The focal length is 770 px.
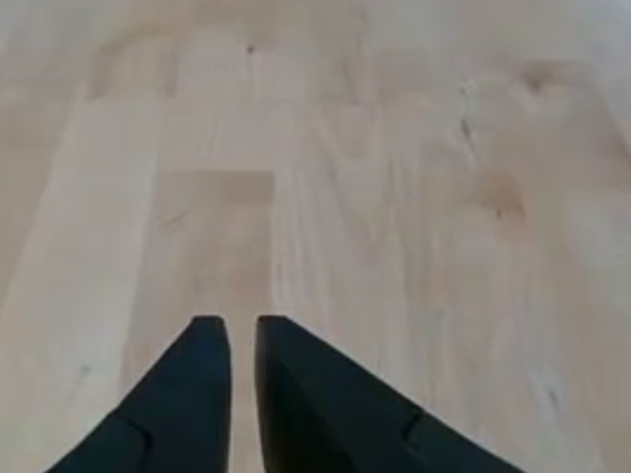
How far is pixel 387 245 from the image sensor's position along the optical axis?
0.944 feet

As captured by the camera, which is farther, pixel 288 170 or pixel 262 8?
pixel 262 8

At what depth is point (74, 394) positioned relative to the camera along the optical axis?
235 mm

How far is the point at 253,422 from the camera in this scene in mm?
233

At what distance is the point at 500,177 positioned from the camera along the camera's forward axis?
31.6cm

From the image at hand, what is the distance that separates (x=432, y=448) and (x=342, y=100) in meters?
0.290

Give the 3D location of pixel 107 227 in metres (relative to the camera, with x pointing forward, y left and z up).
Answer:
(0.288, 0.081, 0.004)

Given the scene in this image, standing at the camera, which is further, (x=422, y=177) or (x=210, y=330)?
(x=422, y=177)

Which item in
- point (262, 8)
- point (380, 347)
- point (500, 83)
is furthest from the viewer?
point (262, 8)

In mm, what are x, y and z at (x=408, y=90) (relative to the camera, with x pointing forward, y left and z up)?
(357, -40, 66)

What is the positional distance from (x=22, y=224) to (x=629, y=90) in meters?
0.266

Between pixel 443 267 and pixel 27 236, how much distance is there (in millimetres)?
155

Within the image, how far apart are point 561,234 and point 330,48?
14.7 cm

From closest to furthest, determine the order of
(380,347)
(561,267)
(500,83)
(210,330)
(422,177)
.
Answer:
(210,330) < (380,347) < (561,267) < (422,177) < (500,83)

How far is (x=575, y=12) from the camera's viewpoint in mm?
407

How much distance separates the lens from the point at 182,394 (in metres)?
0.078

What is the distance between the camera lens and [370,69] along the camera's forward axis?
368mm

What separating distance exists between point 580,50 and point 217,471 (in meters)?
0.357

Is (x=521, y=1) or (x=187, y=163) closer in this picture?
(x=187, y=163)

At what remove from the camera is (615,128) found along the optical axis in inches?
13.40

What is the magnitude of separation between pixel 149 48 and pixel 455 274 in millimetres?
196

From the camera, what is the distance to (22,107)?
341mm

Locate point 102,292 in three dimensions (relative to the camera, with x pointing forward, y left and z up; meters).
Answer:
(0.265, 0.076, -0.020)
